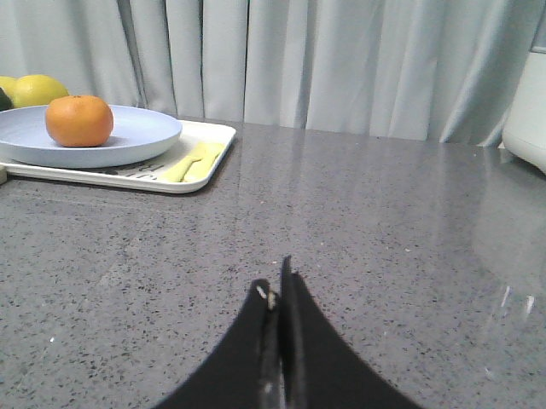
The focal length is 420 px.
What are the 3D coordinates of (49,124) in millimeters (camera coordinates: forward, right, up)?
(478, -248, 79)

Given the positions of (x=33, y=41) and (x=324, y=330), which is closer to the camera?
(x=324, y=330)

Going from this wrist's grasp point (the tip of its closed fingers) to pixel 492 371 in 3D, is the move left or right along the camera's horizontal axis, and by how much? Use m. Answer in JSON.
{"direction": "right", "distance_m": 0.121}

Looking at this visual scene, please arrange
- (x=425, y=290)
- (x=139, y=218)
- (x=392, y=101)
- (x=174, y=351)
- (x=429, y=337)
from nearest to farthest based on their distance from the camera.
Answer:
(x=174, y=351) → (x=429, y=337) → (x=425, y=290) → (x=139, y=218) → (x=392, y=101)

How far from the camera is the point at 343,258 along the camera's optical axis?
1.099ft

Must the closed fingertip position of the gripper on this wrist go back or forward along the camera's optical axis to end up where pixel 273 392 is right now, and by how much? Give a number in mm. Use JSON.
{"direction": "back", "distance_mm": 32}

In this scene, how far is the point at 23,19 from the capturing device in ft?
2.332

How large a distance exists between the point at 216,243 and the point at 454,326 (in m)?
0.179

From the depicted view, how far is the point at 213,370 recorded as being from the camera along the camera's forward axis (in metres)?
0.072

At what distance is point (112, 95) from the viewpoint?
2.485 feet

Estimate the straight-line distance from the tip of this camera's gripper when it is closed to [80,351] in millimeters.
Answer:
155

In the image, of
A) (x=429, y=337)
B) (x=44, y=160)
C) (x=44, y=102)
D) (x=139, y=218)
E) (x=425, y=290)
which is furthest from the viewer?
(x=44, y=102)

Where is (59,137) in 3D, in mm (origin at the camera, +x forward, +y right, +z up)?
(480, -239, 65)

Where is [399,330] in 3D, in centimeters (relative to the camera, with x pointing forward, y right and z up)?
(26.0, 8.0, -8.4)

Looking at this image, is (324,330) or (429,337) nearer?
(324,330)

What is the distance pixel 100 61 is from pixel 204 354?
659mm

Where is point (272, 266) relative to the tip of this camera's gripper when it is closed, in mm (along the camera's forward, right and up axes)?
(198, -1, -22)

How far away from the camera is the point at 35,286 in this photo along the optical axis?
26.8 centimetres

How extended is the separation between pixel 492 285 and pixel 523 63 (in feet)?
1.615

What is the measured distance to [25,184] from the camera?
1.353ft

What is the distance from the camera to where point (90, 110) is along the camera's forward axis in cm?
47.9

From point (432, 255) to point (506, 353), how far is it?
11.2 centimetres

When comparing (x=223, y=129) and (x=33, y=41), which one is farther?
(x=33, y=41)

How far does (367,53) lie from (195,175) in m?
0.385

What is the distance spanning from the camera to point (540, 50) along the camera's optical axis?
1.931 ft

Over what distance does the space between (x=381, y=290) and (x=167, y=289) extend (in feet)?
0.485

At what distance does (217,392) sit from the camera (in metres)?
0.065
